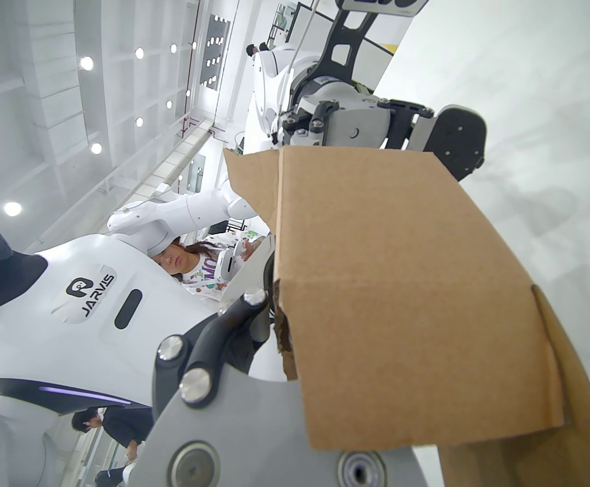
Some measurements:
Question: Can you measure point (191,31) to point (156,307) in cm?
Answer: about 743.5 centimeters

Question: Which one is more distant from the lens: point (108,83) or point (191,31)?
Answer: point (191,31)

Question: camera to point (244,29) distance pls
Report lengths in cm.
Answer: about 500.7 centimeters

Question: At what distance from the camera does point (283,265) appear in cm?
Answer: about 6.1 centimeters

Question: For this image, determine the depth of point (156,307). Report lengths in cm.
Answer: about 38.4 centimeters

